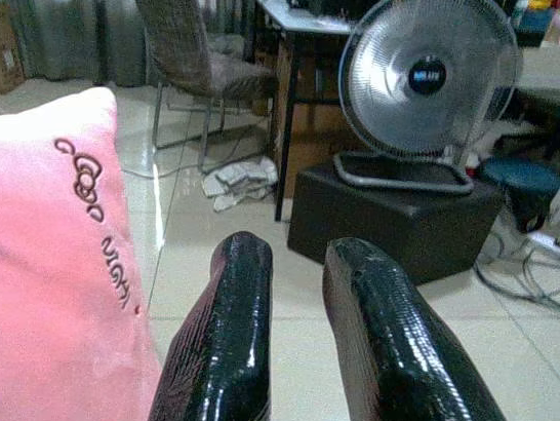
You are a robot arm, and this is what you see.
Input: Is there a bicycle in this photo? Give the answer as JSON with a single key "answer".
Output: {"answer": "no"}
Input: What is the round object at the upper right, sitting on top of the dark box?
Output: It is an electric fan with a round wire guard.
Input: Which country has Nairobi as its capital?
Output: Kenya
Input: which is deeper the pillow @ column 29, row 284 or the point at column 396, row 79
Output: the point at column 396, row 79
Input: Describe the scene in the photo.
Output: The photo shows an indoor room with a pale tiled floor, seen past two dark, shiny gripper fingers. A pink cushion-like item is close to the camera, and behind it are a chair, a table, a crumpled cloth and a fan on a dark box. Cables run along the floor.
Input: depth of the point at column 433, row 124 relative to the point at column 43, row 127, how much more
In inches, please.
Output: 31.0 inches
Input: How far is the point at column 542, row 322 beyond the point at column 46, row 167 as seen from the camera? In inches, please.
Output: 34.3 inches
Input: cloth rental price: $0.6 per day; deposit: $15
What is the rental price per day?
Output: The rental price is $0.6 per day.
